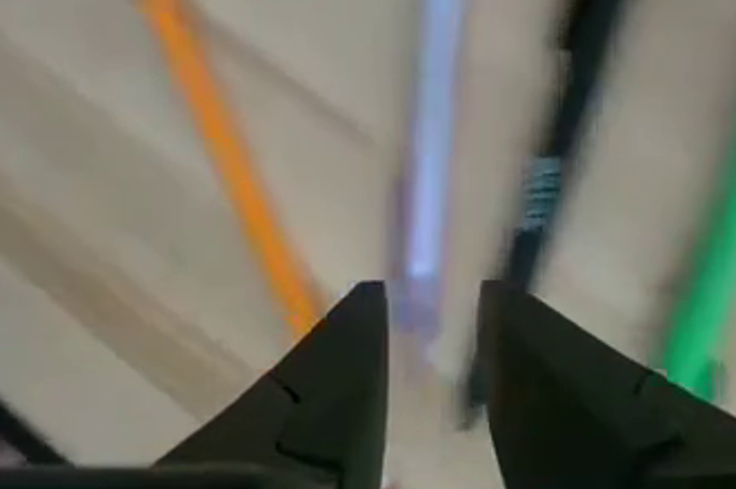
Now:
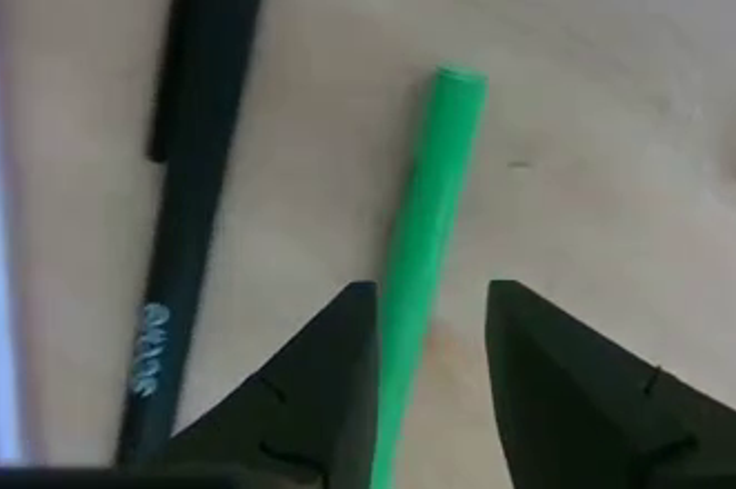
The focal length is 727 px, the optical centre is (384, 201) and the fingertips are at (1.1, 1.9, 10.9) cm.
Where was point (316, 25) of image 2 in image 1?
out of view
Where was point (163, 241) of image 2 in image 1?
[564, 110]
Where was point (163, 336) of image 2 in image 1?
[551, 183]
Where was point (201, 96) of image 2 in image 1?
out of view
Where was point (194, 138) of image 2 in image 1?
[589, 34]
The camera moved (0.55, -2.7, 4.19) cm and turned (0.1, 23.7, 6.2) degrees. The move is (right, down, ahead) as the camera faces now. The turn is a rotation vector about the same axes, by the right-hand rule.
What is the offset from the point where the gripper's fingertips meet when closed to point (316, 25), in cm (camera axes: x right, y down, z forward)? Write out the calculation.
In image 1: out of view, so can't triangulate
Depth ≈ 11.5 cm
Right of the camera = (x − centre x) × depth ÷ focal length = (316 − 384) × 11.5 ÷ 727 = -1.1 cm
Down from the camera = (y − centre y) × depth ÷ focal length = (25 − 201) × 11.5 ÷ 727 = -2.8 cm
From the fingertips = (right, down, depth) − fingertips = (-1.1, -2.8, 11.5) − (1.1, 1.9, 10.9) = (-2.2, -4.7, 0.6) cm
If I closed now, would that point be between the fingertips? no
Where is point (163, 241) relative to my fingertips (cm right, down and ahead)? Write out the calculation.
In image 1: (564, 110)
Lens distortion: small
Without the rotation = (564, 110) rotated by (-0.1, -23.7, -6.2) degrees = (248, 110)
Parallax in y = 110 − 241 = -131 px
Pixels from centre = 110 − 201 = -91 px
Depth = (focal length × move down − pixels from centre × move ahead) ÷ parallax = (727 × (-2.7) − (-91) × 4.19) ÷ (-131) = (-1962.9 − (-381.29)) ÷ (-131) = -1581.61 ÷ (-131) = 12.1 cm
Right of the camera = (x − centre x) × depth ÷ focal length = (163 − 384) × 12.1 ÷ 727 = -3.7 cm
Down from the camera = (y − centre y) × depth ÷ focal length = (241 − 201) × 12.1 ÷ 727 = 0.7 cm
From the fingertips = (right, down, depth) − fingertips = (-3.7, 0.7, 12.1) − (1.1, 1.9, 10.9) = (-4.8, -1.2, 1.2) cm
If I closed now, would that point be between the fingertips? no
